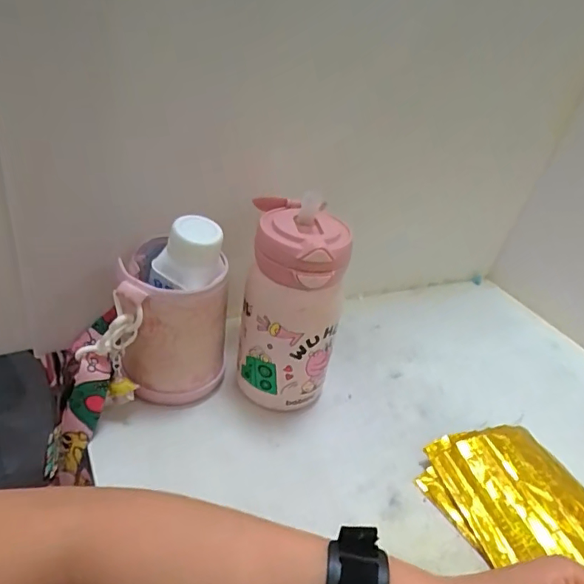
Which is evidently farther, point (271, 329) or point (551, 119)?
point (551, 119)

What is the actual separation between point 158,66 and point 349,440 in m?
0.339

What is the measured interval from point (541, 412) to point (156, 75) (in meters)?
0.471

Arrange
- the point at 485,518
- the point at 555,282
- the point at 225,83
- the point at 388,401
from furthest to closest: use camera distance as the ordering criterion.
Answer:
the point at 555,282
the point at 388,401
the point at 485,518
the point at 225,83

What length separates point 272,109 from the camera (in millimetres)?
356

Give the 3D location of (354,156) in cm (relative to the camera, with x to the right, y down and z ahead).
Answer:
(6.2, -13.5, 49.2)

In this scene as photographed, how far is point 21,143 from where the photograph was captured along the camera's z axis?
33.6cm

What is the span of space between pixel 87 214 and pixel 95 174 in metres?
0.064

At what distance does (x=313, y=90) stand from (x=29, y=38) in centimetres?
20.7

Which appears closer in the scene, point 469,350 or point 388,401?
point 388,401

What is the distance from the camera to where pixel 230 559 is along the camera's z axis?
0.287 meters

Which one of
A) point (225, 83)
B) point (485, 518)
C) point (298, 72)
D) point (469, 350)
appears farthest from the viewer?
point (469, 350)

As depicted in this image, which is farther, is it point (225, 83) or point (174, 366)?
point (174, 366)

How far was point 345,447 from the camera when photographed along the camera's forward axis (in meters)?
0.430

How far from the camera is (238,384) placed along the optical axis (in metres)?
0.478

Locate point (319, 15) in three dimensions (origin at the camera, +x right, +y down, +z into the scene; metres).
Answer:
(0.016, -0.157, 0.280)

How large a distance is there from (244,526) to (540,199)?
555 mm

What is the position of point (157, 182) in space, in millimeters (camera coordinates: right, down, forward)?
(-111, -90, 407)

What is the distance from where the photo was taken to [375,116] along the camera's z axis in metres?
0.460

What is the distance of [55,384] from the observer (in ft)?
1.996

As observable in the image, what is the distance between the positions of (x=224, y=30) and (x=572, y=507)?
40.7cm

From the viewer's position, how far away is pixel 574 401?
515 mm

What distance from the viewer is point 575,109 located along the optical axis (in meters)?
0.579
